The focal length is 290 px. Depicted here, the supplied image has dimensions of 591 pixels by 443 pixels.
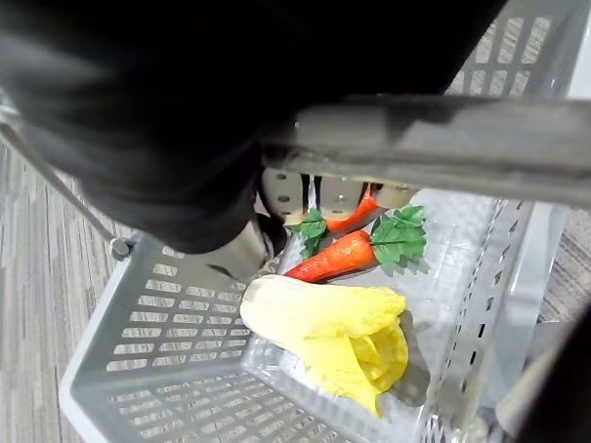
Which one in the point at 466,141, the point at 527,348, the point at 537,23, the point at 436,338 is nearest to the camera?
the point at 466,141

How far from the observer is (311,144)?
0.065 m

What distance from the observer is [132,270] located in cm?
24.9

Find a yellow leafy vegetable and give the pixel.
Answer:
(331, 328)

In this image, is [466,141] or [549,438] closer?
[466,141]

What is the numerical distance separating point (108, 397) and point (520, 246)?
0.311 metres

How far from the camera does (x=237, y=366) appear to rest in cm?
36.1

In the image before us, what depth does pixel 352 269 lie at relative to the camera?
33.6cm

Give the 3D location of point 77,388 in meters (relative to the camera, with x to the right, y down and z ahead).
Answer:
(-0.176, 0.135, 0.228)

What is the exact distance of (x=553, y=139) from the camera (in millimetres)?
47

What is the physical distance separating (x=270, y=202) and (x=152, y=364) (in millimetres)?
264

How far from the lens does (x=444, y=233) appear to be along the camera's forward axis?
0.317 meters

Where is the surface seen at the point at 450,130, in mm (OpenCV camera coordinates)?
(28, -16, 54)

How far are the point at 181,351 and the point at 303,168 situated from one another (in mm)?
302

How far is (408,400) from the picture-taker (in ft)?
0.950

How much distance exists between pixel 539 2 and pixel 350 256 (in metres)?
0.243

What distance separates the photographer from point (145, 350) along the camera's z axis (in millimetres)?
280

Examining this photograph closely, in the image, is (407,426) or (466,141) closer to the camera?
(466,141)
